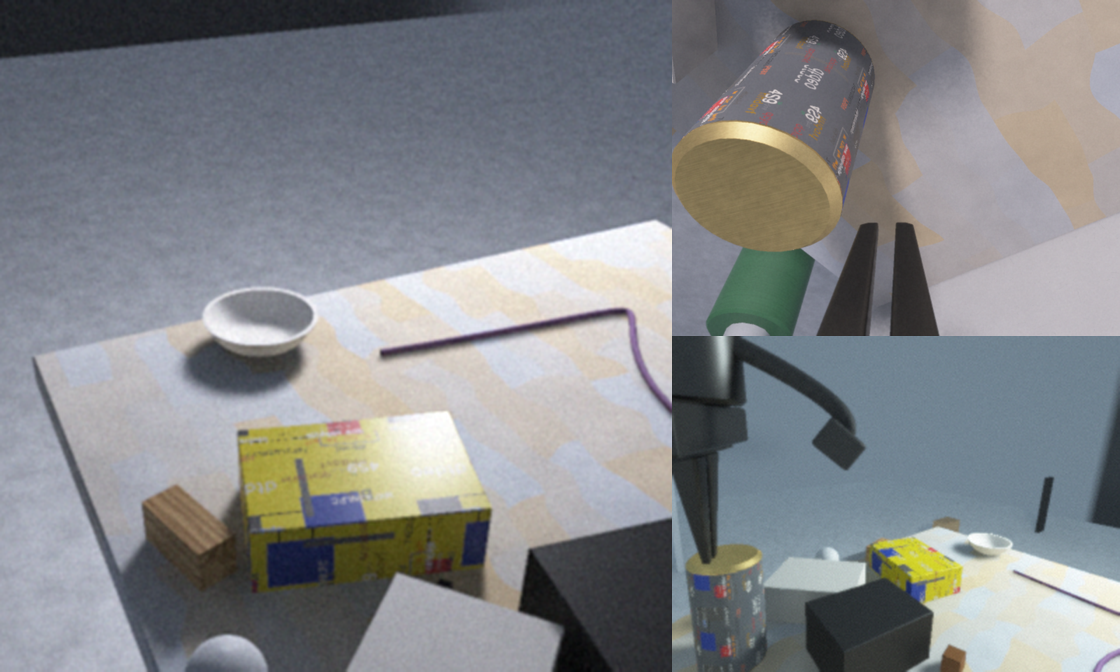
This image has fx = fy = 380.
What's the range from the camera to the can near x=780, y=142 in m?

0.133 m

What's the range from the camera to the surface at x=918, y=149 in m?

0.277 m

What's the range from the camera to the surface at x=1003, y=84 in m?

0.241 m

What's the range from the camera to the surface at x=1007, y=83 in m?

0.241 m

